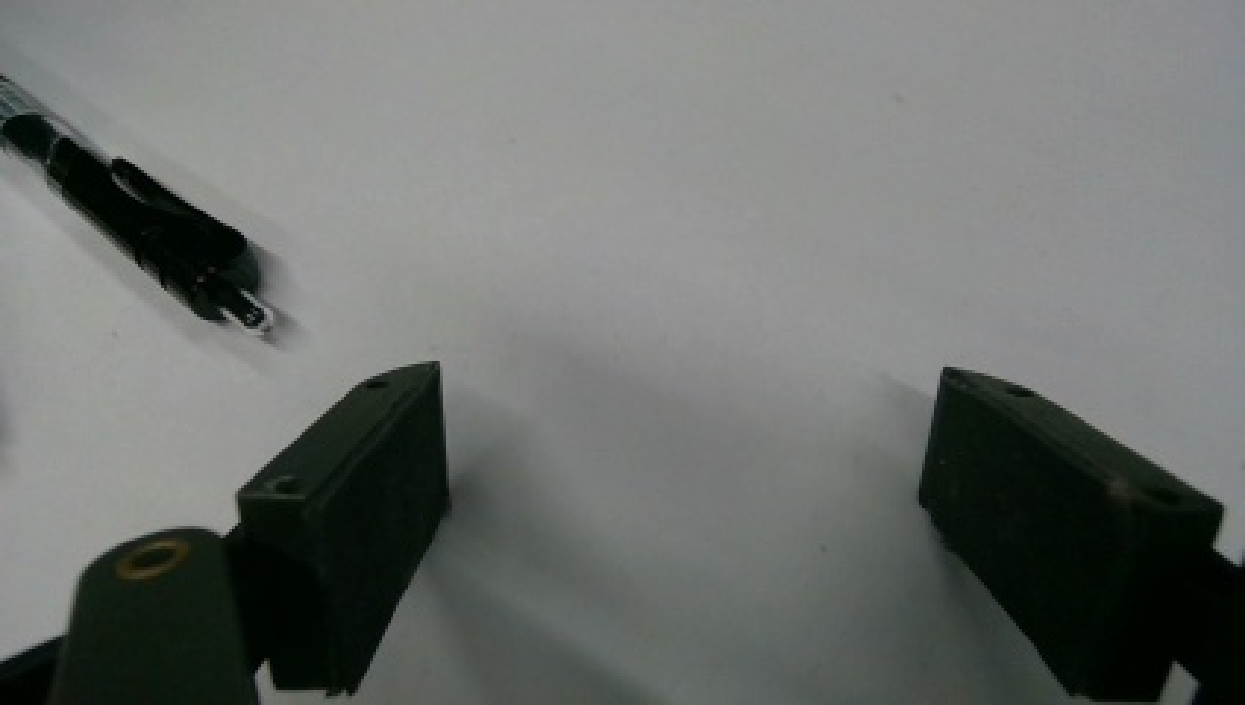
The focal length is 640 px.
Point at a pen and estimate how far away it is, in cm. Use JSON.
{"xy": [183, 245], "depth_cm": 11.5}
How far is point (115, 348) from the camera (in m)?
0.116
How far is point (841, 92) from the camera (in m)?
0.149
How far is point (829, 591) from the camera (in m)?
0.095
